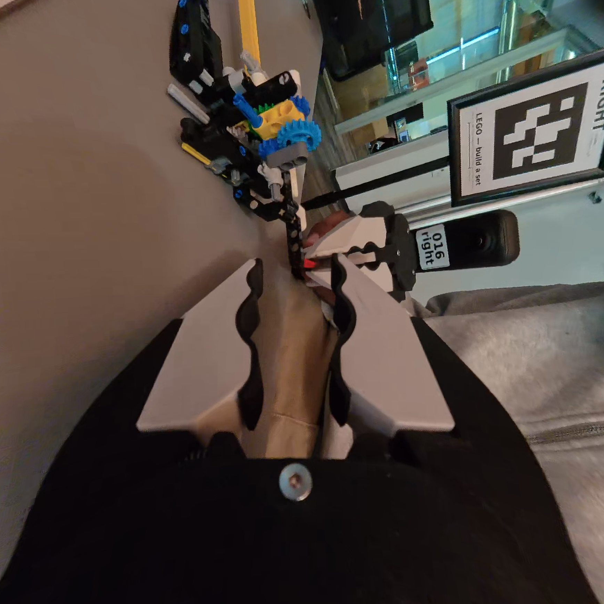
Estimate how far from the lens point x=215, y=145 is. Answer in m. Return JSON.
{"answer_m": 0.132}
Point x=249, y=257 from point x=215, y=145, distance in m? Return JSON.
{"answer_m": 0.065}
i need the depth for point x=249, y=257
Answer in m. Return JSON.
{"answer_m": 0.175}
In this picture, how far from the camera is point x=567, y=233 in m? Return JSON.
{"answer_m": 2.288}
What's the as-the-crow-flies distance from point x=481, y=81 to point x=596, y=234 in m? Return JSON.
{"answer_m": 2.420}
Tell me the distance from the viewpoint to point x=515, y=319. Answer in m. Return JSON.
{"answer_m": 0.292}
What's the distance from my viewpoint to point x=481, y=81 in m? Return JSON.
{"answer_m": 3.296}
